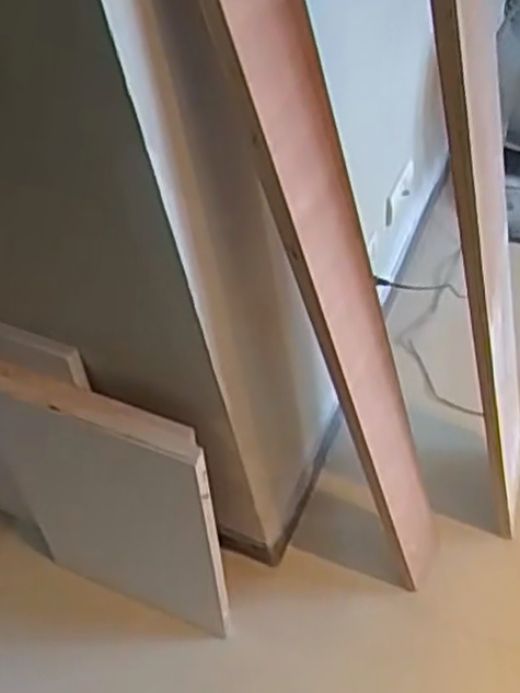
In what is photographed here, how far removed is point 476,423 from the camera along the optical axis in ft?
4.56

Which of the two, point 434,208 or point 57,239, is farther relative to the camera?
point 434,208

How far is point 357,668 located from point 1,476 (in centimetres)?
64.7

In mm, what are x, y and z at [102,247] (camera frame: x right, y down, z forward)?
(-164, -104, 839)

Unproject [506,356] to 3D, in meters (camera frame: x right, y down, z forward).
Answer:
(0.324, 0.013, 1.020)

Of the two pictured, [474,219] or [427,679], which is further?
[427,679]

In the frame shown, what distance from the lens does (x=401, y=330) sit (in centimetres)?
159.7

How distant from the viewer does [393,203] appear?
1.35 m

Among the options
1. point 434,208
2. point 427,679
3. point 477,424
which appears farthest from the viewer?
point 434,208

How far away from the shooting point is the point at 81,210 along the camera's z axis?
2.631ft

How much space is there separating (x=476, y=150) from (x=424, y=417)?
2.442 feet

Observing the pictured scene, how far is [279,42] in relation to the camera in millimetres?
610

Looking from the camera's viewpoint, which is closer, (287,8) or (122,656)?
(287,8)

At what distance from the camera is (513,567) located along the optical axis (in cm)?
125.9

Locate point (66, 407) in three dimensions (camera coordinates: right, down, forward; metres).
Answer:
(-0.231, 0.073, 0.967)

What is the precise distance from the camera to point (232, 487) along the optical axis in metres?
1.14

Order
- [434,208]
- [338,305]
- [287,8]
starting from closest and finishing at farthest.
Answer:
1. [287,8]
2. [338,305]
3. [434,208]

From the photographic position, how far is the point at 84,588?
132.0 cm

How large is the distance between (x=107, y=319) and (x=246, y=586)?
61.3cm

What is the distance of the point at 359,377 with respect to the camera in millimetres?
863

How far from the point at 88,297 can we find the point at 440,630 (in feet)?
2.56

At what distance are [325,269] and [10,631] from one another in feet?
2.77

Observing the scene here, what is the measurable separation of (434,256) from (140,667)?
983 mm
